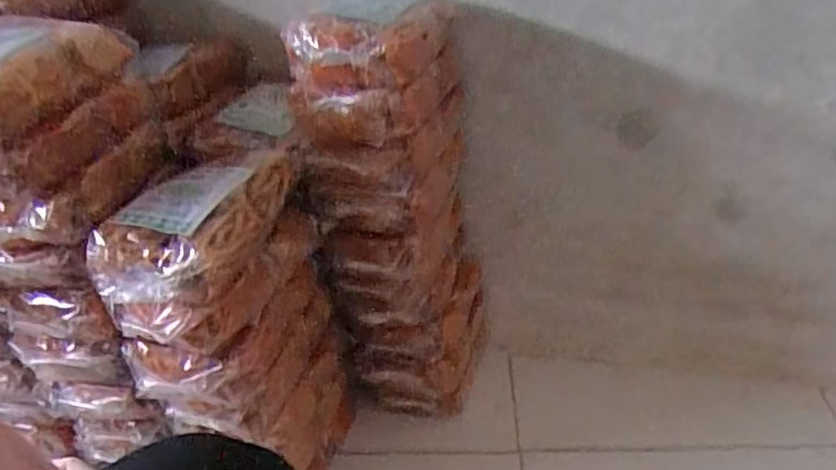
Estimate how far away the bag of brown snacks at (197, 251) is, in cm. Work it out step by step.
Opposite edges: (87, 267), (295, 178)
Physical span: about 21.5 cm
Span in pixels = sqrt((295 - 87)^2 + (267 - 178)^2) = 226 px
Focal length: about 650 px
Distance from the camera = focal length * physical span / span in pixels = 650 * 21.5 / 226 = 61.8 cm
